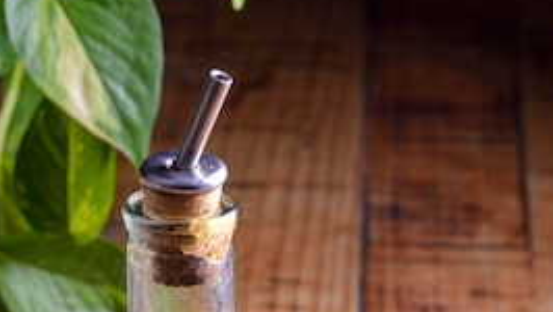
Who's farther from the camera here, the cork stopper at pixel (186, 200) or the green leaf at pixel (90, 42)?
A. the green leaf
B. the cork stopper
A
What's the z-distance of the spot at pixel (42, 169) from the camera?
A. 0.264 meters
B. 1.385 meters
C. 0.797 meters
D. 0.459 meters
B
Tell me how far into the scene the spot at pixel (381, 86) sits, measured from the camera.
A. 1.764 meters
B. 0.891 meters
A
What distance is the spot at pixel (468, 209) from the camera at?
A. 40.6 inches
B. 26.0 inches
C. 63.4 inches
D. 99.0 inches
C
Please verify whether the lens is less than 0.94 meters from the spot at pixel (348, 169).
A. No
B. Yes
A
